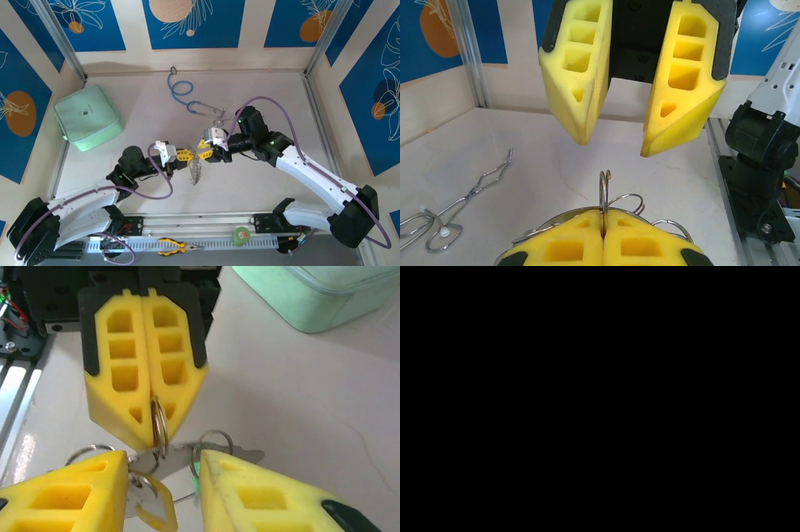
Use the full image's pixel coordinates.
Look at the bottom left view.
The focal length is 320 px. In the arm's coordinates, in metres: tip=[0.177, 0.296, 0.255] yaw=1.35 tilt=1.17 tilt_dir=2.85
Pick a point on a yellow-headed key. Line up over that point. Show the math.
Yellow-headed key: at (155, 514)
Spot straight below the gripper: (153, 493)
Error right in the picture ≈ 0.003 m
Error up in the picture ≈ -0.004 m
Picture right, in the arm's axes = (cos(yaw), sin(yaw)) = (cos(1.35), sin(1.35)) = (0.219, 0.976)
Picture up, in the arm's axes = (-sin(yaw), cos(yaw)) = (-0.976, 0.219)
Move = error right × picture right + error up × picture up = 0.003 × (0.219, 0.976) + (-0.004) × (-0.976, 0.219) = (0.005, 0.002) m
New position = tip + move = (0.177, 0.296) + (0.005, 0.002) = (0.182, 0.298) m
Distance to move = √(0.005² + 0.002²) = 0.005 m
Already lined up (within 0.02 m)? 0.005 < 0.02, so yes
